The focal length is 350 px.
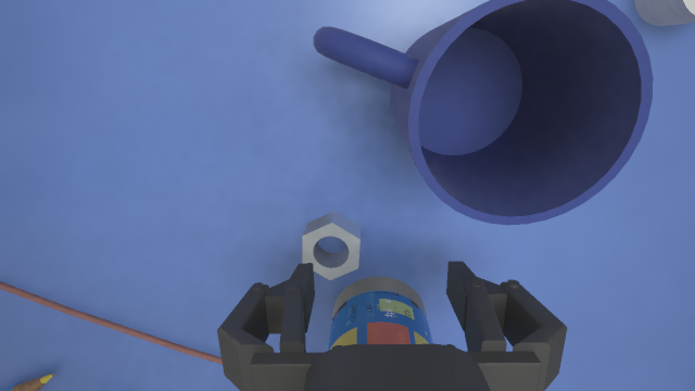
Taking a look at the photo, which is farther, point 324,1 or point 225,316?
point 225,316

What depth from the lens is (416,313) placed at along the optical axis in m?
0.201

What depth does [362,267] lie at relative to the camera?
22.2 cm

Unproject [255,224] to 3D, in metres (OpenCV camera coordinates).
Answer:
(-0.056, 0.017, 0.215)

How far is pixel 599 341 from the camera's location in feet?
0.760

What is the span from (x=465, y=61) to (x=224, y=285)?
19.4 centimetres

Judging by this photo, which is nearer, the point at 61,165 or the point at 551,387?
the point at 61,165

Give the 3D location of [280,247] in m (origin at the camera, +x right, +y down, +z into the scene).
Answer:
(-0.041, 0.032, 0.219)

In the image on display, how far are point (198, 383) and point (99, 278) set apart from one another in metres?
0.104

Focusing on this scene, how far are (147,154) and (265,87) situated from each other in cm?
8.1

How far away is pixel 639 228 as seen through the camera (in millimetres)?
203

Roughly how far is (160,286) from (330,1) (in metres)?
0.202

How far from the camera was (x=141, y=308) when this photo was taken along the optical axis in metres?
0.242

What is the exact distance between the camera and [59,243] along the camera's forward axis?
227 mm

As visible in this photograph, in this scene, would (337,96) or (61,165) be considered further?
(61,165)

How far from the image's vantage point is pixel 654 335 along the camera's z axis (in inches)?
8.97

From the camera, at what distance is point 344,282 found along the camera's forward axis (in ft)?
0.742

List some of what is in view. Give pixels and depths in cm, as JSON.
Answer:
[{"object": "mug", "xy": [514, 103], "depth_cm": 17.9}, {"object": "nut", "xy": [326, 259], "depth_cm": 21.1}]
